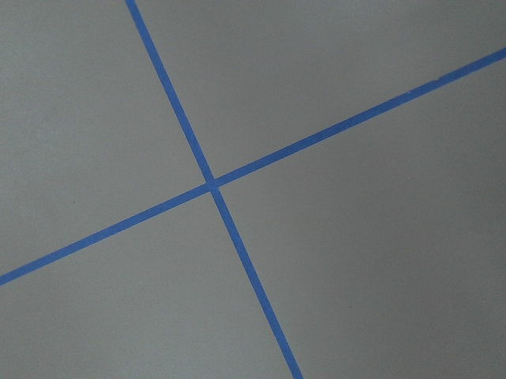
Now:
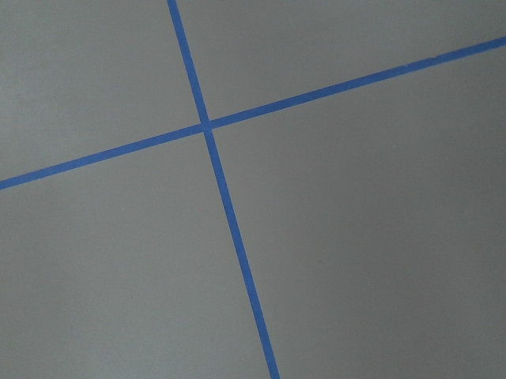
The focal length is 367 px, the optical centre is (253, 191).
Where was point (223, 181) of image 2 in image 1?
[238, 238]
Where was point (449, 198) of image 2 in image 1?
[473, 223]
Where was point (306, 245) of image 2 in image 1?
[333, 292]
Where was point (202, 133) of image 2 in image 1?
[209, 193]
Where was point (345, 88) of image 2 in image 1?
[349, 124]
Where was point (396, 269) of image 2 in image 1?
[429, 303]
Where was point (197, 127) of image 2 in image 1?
[203, 187]
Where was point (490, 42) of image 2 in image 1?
[493, 54]
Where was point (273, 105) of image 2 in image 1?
[278, 153]
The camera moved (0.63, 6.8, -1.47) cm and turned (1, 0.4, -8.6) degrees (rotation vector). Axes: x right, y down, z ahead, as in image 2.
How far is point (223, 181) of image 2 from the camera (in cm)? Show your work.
Match in image 1: (238, 238)
Lens distortion: small
Without the rotation = (238, 238) rotated by (-1, -0.4, 8.6) degrees = (228, 242)
Parallax in y = 242 - 181 = 61 px
Pixels from centre = 242 - 191 = 51 px
Depth = (focal length * move down - pixels from centre * move ahead) / parallax = (367 * 6.8 - 51 * (-1.47)) / 61 = (2495.6 - (-74.97)) / 61 = 2570.57 / 61 = 42.1 cm
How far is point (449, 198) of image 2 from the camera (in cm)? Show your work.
Match in image 1: (473, 223)
Lens distortion: small
Without the rotation = (473, 223) rotated by (-1, -0.4, 8.6) degrees = (462, 262)
Parallax in y = 262 - 198 = 64 px
Pixels from centre = 262 - 191 = 71 px
Depth = (focal length * move down - pixels from centre * move ahead) / parallax = (367 * 6.8 - 71 * (-1.47)) / 64 = (2495.6 - (-104.37)) / 64 = 2599.97 / 64 = 40.6 cm
